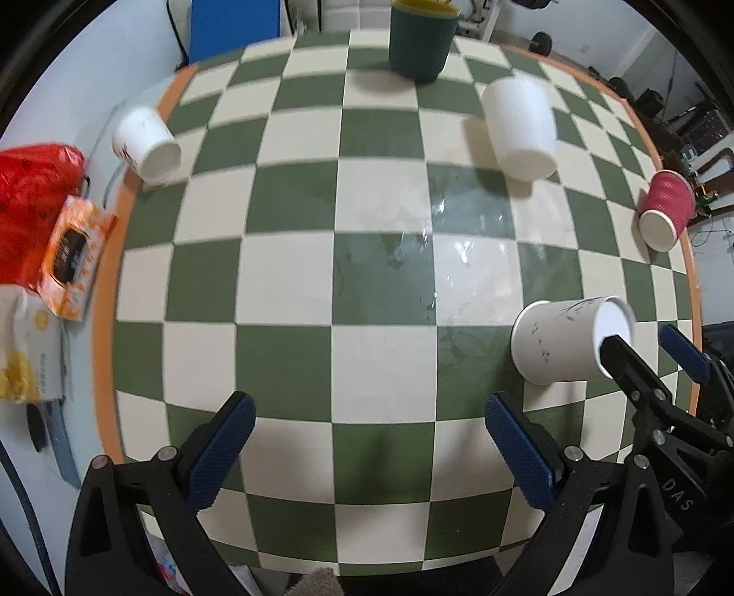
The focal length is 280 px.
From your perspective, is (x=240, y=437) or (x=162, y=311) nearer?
(x=240, y=437)

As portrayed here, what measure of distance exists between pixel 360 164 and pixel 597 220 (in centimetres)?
27.0

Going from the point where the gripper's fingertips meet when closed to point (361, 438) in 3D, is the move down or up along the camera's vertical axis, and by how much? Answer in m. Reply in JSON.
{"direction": "down", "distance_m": 0.064}

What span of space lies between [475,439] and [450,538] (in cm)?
10.4

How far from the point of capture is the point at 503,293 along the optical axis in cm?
21.7

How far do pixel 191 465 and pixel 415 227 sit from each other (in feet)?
0.725

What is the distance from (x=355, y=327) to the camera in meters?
0.215

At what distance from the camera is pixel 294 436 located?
0.202 meters

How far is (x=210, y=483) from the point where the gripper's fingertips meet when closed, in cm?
8.4

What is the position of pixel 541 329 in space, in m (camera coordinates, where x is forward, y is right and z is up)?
(0.178, 0.125, -0.015)

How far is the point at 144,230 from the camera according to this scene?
0.233 meters

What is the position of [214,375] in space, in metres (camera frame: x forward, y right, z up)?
(0.209, -0.132, -0.056)

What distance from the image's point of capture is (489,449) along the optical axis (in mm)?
199

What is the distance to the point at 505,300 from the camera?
0.217m

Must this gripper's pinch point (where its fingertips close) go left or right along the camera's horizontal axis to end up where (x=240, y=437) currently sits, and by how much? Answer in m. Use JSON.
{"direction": "left", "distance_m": 0.051}

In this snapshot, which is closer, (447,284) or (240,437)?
(240,437)

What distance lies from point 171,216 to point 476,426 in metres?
0.357

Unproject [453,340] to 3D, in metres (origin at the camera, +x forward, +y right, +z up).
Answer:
(0.212, 0.066, -0.024)

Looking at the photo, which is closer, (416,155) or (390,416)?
(390,416)

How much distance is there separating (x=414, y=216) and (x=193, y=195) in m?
0.228

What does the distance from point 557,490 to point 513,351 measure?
0.551 ft

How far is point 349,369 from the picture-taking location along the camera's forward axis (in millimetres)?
210

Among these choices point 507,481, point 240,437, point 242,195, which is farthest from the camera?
point 242,195

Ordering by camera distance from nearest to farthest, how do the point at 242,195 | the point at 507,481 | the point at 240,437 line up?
1. the point at 240,437
2. the point at 507,481
3. the point at 242,195

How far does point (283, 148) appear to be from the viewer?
24.1 centimetres

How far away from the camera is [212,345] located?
8.39 inches

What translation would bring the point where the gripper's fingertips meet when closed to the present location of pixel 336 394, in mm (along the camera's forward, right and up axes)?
(77, -26, -29)
